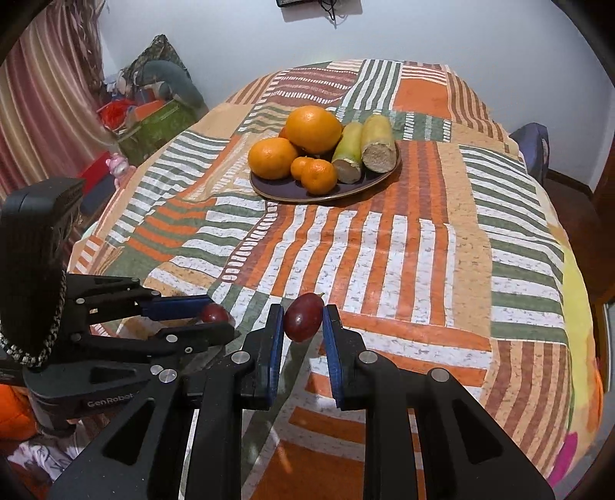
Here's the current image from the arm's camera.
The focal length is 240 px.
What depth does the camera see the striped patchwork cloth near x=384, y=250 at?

The camera is 18.2 centimetres from the striped patchwork cloth near x=384, y=250.

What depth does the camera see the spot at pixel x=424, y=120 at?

The camera is 33.3 centimetres from the spot at pixel x=424, y=120.

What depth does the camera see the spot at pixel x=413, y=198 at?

The camera is 21.4 centimetres from the spot at pixel x=413, y=198.

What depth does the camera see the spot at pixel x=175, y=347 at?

The camera is 11.4 centimetres from the spot at pixel x=175, y=347.

